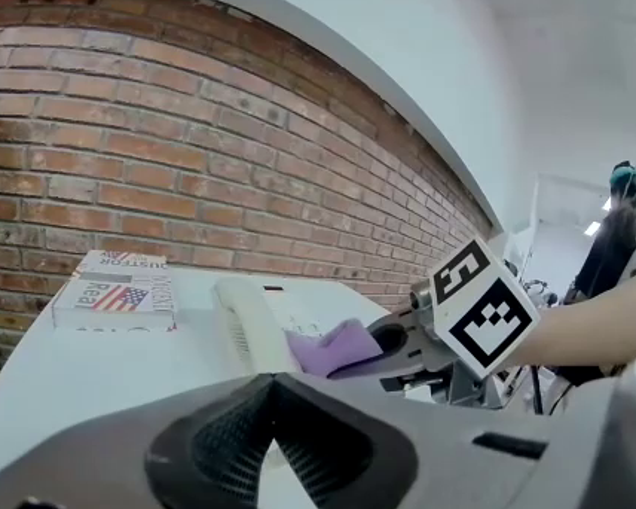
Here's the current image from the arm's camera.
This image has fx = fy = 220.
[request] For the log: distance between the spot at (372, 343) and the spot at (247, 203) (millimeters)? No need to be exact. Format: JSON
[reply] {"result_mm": 487}
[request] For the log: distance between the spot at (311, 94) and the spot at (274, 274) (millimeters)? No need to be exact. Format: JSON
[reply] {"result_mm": 565}
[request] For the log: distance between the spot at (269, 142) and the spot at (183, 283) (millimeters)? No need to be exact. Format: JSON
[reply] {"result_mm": 430}
